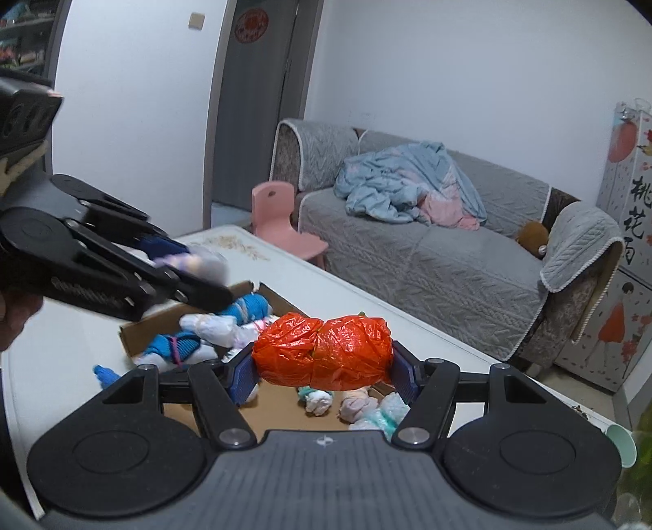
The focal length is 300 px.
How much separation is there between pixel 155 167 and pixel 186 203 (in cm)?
30.1

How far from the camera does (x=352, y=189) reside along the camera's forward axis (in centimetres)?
140.2

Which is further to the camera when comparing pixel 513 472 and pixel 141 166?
pixel 141 166

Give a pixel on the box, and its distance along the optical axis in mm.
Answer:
(281,407), 323 mm

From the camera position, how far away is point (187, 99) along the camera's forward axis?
1.237m

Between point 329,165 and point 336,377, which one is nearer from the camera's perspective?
point 336,377

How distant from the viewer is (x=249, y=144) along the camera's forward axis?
214.5cm

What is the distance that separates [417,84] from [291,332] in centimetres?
193.7

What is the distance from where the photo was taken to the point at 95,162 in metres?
0.994

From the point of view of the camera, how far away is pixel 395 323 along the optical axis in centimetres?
50.9

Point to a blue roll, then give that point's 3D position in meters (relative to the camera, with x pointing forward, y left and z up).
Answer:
[104, 373], at (0.251, 0.235, -0.103)

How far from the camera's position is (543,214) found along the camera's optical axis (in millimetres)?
1244

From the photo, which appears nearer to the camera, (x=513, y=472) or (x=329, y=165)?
(x=513, y=472)

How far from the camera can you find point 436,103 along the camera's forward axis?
1505 mm

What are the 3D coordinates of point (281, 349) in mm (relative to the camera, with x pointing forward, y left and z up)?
(122, 17, -30)

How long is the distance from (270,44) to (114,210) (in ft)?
7.682

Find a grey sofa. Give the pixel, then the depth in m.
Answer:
(427, 260), 1.147 m

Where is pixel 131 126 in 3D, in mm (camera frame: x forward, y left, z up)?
(1064, 888, 700)

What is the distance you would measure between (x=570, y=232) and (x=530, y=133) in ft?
2.590

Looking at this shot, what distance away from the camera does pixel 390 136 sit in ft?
5.516
